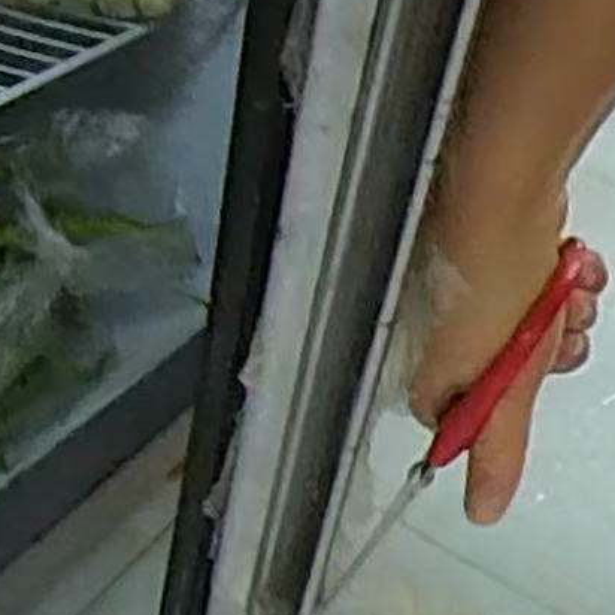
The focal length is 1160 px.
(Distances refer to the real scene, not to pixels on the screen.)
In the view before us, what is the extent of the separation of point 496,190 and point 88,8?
0.477 meters

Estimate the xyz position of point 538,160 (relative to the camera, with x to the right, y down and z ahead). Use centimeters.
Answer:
(6.6, -4.2, 33.9)

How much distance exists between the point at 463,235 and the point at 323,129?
2.71 inches

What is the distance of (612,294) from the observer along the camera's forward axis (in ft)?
4.898

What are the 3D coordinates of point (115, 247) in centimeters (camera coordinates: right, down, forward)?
(-14.5, -4.6, 87.3)

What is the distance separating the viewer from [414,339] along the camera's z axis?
0.365 meters

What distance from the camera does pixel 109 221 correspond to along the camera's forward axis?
2.952ft

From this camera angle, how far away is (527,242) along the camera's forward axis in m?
0.351

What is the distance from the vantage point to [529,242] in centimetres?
35.1

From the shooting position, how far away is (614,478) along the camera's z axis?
124.8 centimetres

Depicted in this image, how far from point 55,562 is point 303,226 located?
2.195ft

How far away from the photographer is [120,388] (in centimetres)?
96.1

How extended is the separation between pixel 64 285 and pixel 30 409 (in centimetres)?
12.8

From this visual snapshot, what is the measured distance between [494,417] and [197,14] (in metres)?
0.606

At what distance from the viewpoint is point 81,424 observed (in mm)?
923

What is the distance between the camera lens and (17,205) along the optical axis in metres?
0.847

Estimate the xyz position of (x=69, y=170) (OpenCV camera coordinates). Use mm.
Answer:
(-181, -104, 878)
